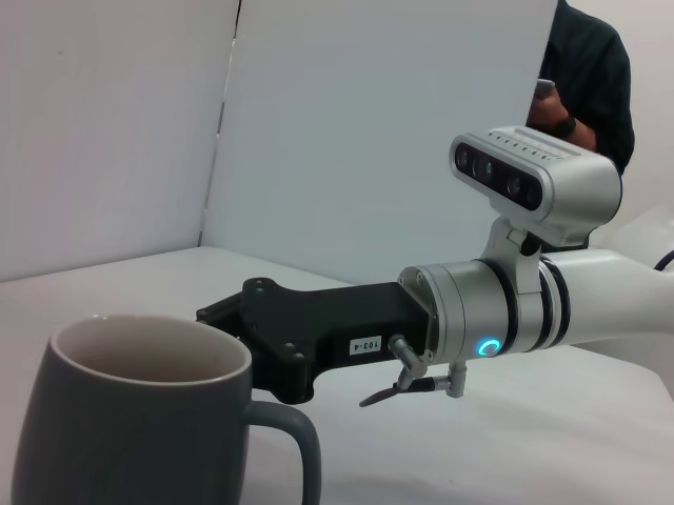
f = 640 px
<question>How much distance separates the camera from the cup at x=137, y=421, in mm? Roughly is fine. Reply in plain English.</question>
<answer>Close to 224 millimeters.</answer>
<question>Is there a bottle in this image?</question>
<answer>No.</answer>
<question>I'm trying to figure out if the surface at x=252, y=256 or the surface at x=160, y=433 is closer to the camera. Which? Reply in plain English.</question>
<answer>The surface at x=160, y=433, it seems.</answer>
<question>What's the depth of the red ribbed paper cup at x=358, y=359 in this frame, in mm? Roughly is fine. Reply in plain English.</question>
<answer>The camera can't see the red ribbed paper cup from here.</answer>
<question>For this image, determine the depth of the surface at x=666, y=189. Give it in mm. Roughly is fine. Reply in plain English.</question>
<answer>Somewhere near 1411 millimeters.</answer>
